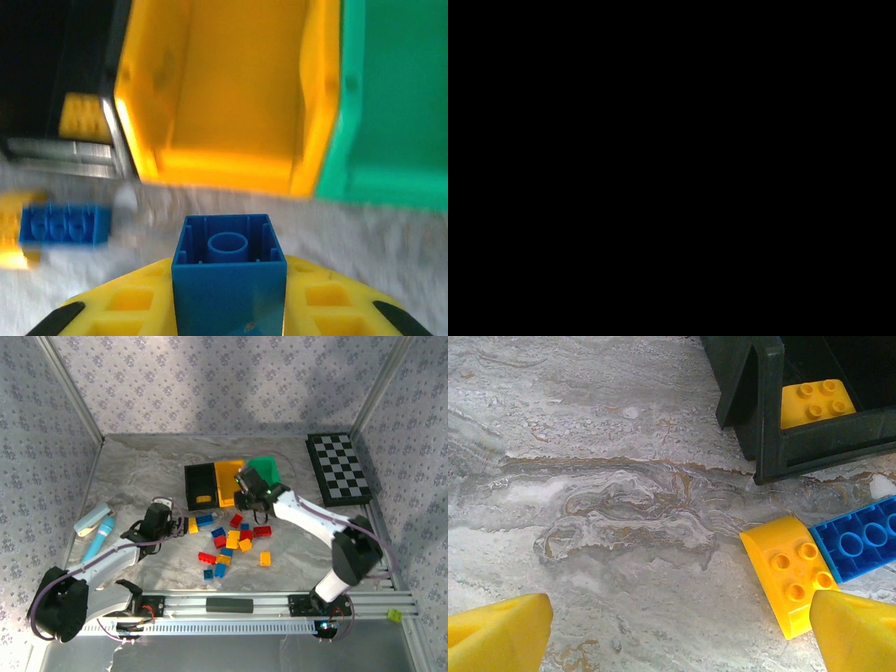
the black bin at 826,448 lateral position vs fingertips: 80 millimeters right
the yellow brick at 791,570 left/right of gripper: right
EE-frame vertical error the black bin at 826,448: 35 millimeters up
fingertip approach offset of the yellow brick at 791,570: 46 millimeters
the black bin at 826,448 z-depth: 148 millimeters
